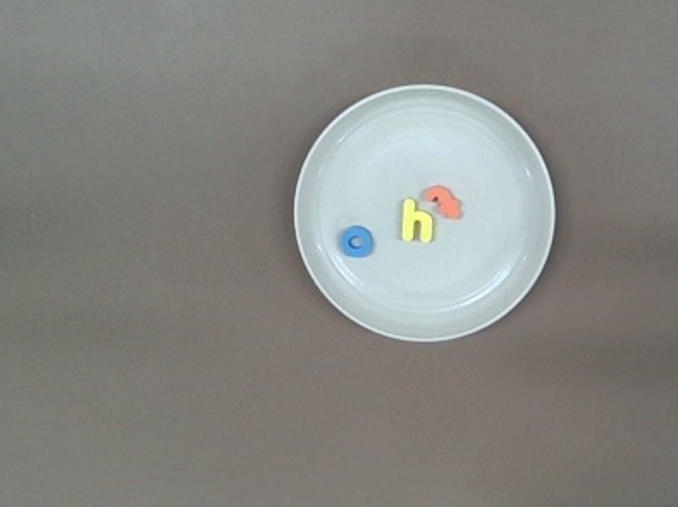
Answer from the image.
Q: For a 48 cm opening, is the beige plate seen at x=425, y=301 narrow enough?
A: Yes.
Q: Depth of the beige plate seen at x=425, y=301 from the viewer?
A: Approximately 54.7 cm.
